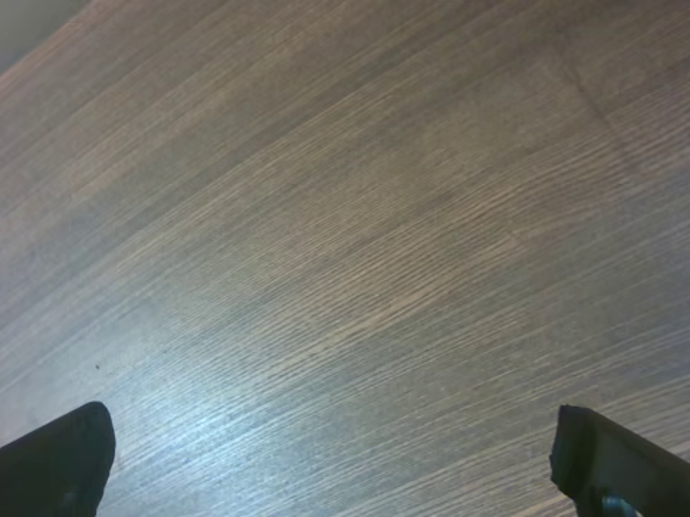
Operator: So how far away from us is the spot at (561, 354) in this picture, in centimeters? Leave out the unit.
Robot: 25.0
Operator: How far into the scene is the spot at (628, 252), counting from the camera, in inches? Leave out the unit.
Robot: 9.8
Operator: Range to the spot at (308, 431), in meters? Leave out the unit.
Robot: 0.283
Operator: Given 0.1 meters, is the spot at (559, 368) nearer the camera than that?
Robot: no
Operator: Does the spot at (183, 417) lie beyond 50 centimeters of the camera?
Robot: no
